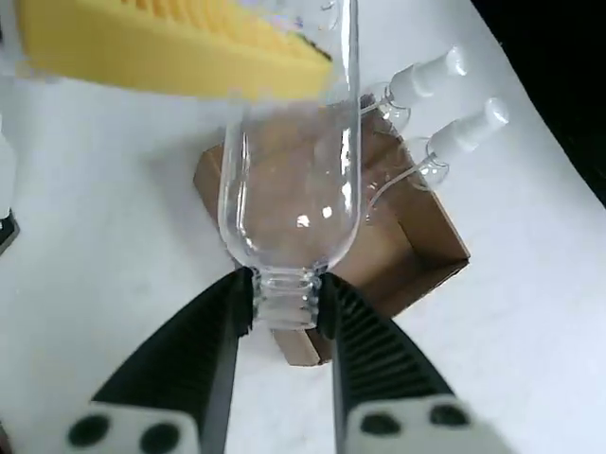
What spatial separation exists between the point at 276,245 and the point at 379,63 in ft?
1.121

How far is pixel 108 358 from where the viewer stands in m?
0.272

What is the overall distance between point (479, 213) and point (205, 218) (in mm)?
255

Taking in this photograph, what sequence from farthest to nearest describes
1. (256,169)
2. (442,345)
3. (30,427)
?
(442,345)
(30,427)
(256,169)

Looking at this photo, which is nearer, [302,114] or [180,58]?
[180,58]

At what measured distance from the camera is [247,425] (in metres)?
0.287

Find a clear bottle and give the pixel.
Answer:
(289, 181)

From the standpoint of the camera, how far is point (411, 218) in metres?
0.336

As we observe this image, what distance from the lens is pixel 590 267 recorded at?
43.3cm

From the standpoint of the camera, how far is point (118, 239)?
294 millimetres

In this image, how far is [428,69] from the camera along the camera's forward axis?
0.795 ft

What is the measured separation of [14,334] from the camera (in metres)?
0.256

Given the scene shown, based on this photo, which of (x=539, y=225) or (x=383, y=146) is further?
(x=539, y=225)

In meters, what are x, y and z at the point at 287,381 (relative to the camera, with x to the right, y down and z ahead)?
(-0.017, 0.109, 0.302)

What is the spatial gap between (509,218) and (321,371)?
245 mm

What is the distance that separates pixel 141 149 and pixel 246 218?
221 mm

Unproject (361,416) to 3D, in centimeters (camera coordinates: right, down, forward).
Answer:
(0.9, 3.5, 7.8)

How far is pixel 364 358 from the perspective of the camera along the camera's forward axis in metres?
0.097
